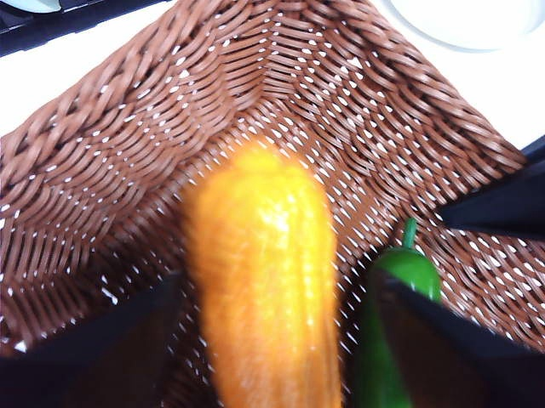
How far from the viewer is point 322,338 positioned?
16.0 cm

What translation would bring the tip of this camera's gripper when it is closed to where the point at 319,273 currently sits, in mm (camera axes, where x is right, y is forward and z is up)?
(17, 32, -2)

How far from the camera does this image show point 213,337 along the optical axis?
156 mm

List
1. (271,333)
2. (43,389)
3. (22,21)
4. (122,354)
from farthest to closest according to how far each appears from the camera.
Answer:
(22,21)
(271,333)
(122,354)
(43,389)

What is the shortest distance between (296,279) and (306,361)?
0.106 feet

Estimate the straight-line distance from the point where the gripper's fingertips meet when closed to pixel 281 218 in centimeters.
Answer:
3.4

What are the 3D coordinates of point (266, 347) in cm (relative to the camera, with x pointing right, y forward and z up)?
(-0.5, 15.1, -5.6)

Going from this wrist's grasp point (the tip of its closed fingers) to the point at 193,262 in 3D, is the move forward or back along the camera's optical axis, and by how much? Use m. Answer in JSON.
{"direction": "forward", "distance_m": 0.029}

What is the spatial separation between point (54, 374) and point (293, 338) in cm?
9.3

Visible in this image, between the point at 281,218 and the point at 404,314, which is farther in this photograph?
the point at 281,218

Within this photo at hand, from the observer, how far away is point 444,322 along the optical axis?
0.325ft

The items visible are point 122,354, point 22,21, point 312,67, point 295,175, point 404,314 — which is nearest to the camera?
point 122,354

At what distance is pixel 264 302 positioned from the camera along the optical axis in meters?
0.153

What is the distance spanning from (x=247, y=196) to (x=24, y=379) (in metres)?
0.102

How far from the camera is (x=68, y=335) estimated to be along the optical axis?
88mm

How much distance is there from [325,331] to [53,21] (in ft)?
1.238

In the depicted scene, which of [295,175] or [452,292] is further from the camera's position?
[452,292]

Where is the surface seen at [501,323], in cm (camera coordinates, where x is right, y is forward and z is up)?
(13.7, 23.8, -7.3)

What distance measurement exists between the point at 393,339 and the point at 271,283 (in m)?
0.051

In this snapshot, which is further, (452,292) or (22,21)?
(22,21)

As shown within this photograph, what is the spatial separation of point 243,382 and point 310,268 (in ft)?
0.169

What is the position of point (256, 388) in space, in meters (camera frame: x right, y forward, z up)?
(-0.009, 0.150, -0.071)

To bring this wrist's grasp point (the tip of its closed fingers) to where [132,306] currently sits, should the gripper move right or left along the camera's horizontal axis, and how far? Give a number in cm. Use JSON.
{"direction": "left", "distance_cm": 4.0}

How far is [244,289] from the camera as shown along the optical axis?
154 millimetres

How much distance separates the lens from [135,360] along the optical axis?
10.9 cm

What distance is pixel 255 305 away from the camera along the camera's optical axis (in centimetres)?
15.3

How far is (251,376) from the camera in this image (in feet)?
0.494
